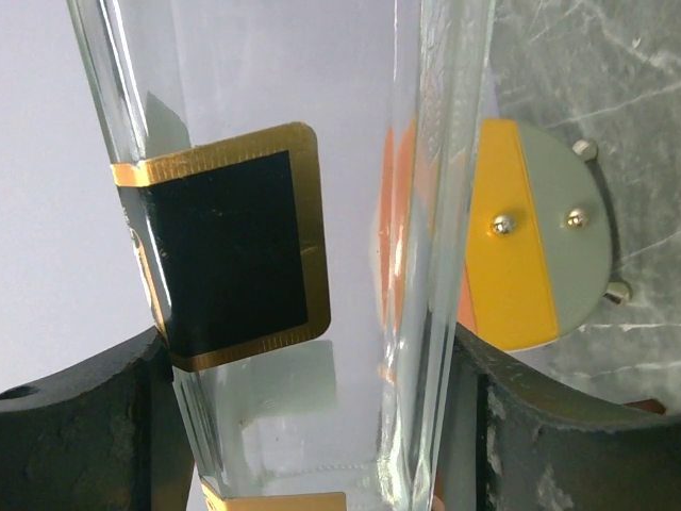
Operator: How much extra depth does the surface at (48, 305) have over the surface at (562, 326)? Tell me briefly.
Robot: Approximately 17.2 centimetres.
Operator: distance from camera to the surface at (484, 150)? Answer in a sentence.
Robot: The surface at (484, 150) sits about 44.9 centimetres away.
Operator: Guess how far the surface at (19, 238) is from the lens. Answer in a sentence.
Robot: I'd estimate 60.4 centimetres.
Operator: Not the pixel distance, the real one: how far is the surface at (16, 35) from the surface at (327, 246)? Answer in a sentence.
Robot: They're about 76.0 centimetres apart.
